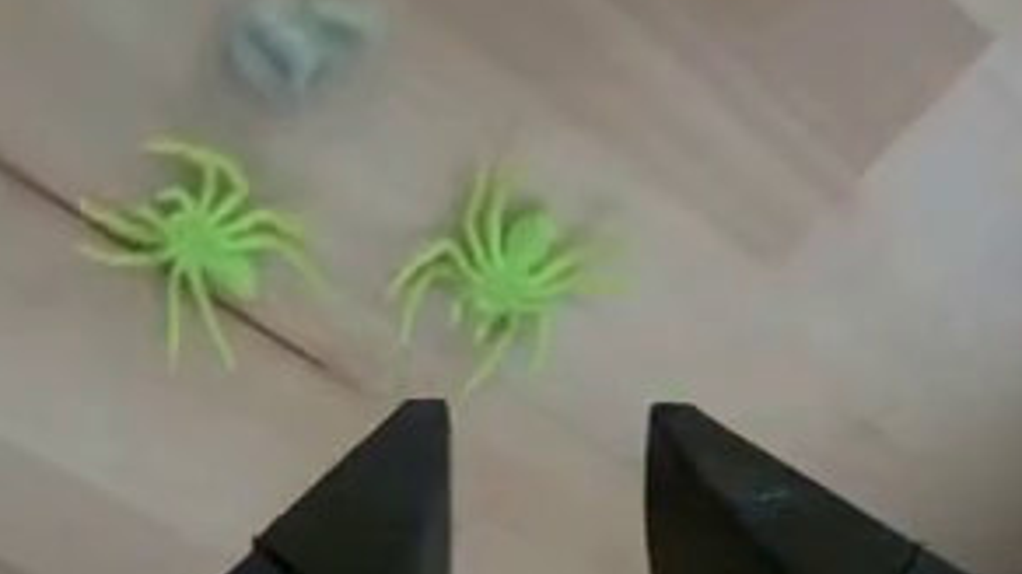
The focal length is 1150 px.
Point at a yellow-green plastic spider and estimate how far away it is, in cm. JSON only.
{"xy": [516, 264], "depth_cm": 16.2}
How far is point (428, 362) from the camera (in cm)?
17.0
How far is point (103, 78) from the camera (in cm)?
14.7
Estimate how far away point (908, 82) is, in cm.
15.2
